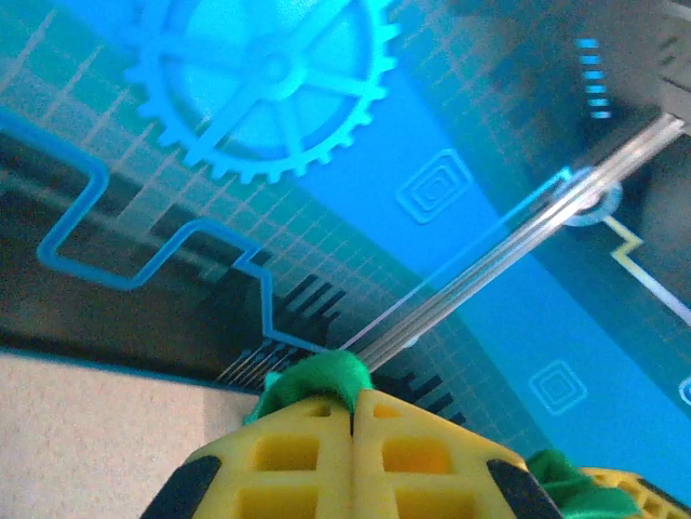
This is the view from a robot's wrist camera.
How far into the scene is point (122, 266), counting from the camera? 53.8 centimetres
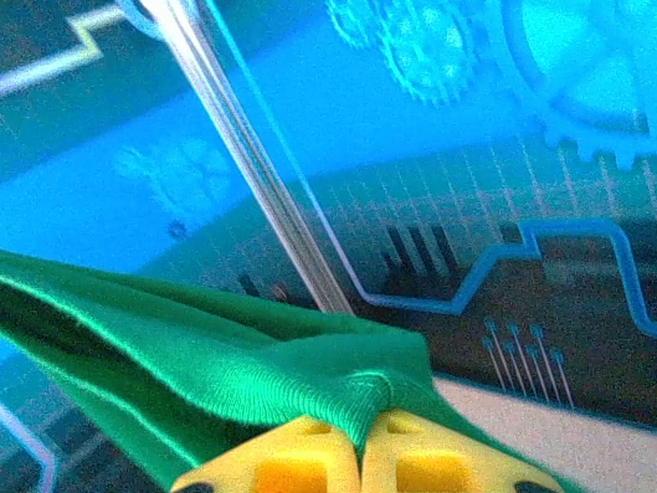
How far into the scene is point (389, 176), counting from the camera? 67.3 centimetres
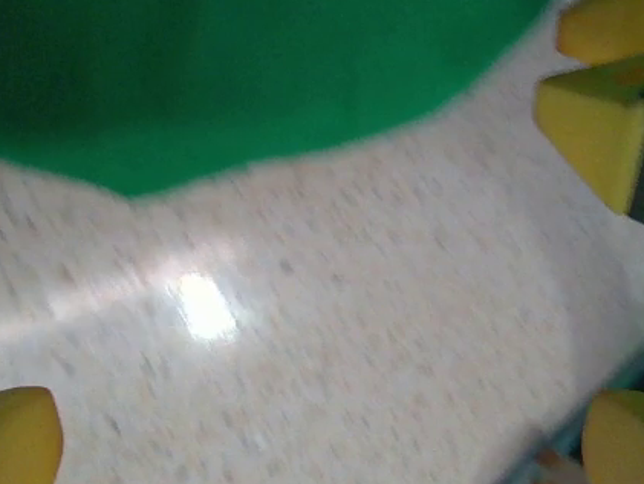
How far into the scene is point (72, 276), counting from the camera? 14.2 centimetres
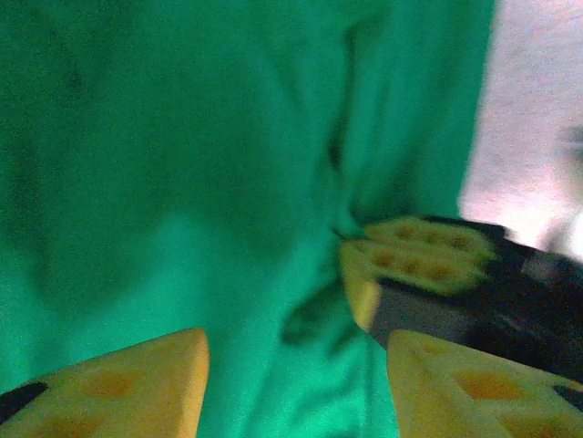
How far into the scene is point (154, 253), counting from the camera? 12.8 centimetres
